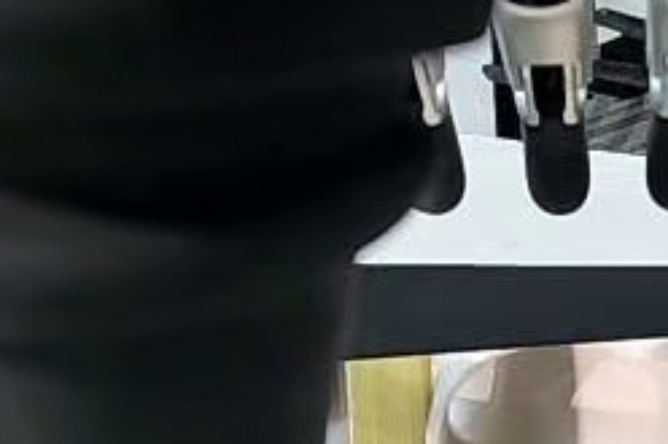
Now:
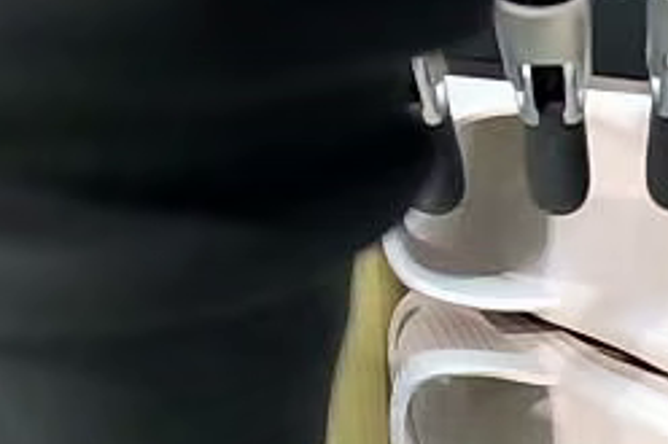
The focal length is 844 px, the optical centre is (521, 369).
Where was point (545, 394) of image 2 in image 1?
out of view
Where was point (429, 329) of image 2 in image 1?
out of view
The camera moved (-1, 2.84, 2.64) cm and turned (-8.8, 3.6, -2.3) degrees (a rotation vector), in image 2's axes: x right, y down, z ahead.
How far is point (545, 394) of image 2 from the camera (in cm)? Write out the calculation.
Same point in image 1: out of view, so can't triangulate
Estimated depth ≈ 33.7 cm
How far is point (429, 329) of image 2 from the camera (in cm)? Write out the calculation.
Same point in image 1: out of view, so can't triangulate
Estimated depth ≈ 35.3 cm
